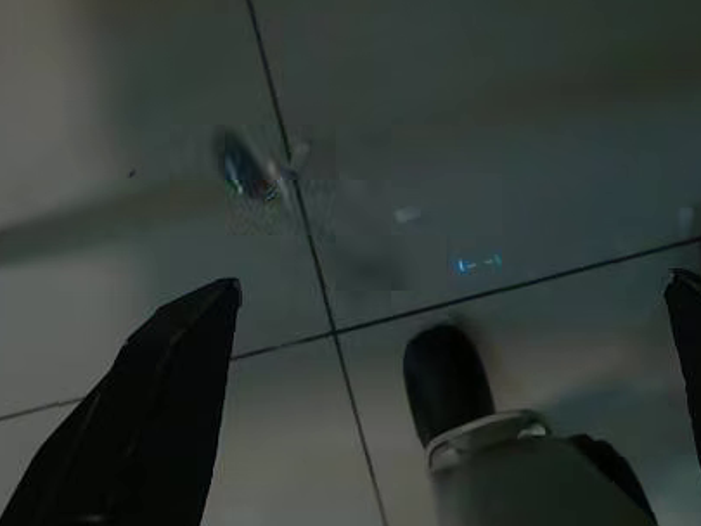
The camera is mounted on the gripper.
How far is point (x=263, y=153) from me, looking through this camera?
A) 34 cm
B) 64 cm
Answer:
B
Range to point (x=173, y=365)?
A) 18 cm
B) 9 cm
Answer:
B
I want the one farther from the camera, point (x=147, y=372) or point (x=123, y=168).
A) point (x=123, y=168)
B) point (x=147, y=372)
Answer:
A
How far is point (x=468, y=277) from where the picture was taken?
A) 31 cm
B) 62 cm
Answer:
B
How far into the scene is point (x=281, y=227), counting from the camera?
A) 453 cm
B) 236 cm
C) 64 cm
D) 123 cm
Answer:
C
